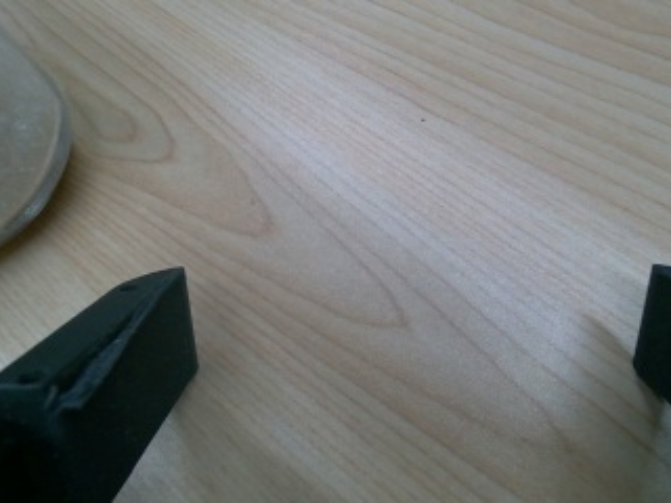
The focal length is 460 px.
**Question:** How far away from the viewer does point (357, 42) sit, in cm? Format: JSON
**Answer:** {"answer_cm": 15.9}

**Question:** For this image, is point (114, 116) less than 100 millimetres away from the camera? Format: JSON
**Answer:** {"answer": false}

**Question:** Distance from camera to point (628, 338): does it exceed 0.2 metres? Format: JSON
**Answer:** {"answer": false}

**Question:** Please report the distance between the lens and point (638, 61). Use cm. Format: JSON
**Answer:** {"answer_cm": 13.7}

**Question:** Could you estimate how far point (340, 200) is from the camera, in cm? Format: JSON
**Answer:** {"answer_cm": 13.2}

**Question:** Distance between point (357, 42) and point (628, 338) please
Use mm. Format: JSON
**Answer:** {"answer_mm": 125}

